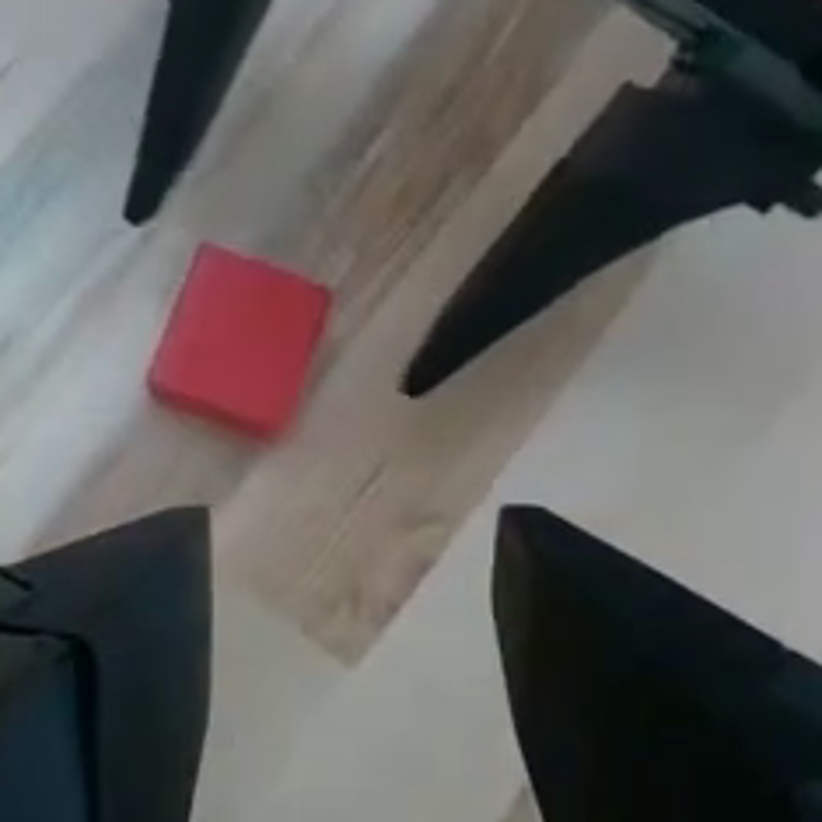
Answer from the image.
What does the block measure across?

Best guess: 1.2 in.

